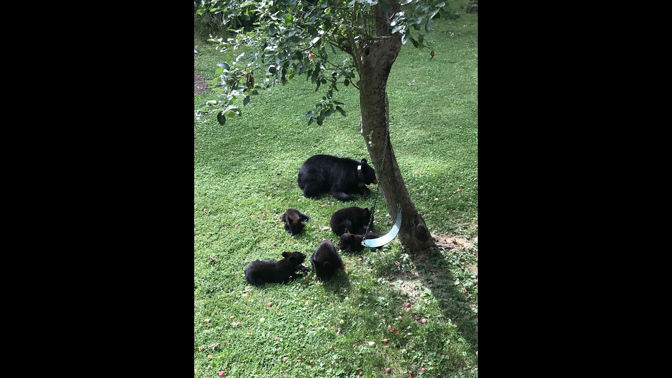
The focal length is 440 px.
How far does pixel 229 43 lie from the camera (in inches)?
194

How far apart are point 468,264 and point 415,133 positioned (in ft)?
15.9

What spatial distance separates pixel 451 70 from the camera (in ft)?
44.6

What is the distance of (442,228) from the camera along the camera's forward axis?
20.1ft

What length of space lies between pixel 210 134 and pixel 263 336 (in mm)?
7118

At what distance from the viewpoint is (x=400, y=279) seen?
522 cm

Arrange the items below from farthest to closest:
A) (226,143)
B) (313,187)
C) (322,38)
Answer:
(226,143), (313,187), (322,38)

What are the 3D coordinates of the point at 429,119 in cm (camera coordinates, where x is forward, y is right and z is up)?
(1041, 220, 163)

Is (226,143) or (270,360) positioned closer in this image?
(270,360)

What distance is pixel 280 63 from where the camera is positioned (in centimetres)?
354

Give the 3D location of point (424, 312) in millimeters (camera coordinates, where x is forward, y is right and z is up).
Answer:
(4609, 920, -1285)

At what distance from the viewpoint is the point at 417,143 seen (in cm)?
918

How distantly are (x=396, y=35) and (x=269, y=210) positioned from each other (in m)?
3.71

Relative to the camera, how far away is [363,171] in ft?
24.0

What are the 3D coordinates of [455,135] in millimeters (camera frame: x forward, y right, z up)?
(9352, 2530, 1124)

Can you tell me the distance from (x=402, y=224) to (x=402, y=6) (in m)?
2.57

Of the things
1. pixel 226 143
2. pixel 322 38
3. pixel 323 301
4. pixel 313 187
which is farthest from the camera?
pixel 226 143

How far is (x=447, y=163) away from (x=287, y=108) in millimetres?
5169

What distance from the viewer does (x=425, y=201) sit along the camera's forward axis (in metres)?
6.92

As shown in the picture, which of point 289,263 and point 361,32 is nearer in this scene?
point 361,32

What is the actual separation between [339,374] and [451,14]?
10.3ft

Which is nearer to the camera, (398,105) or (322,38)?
(322,38)

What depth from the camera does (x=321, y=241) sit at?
224 inches
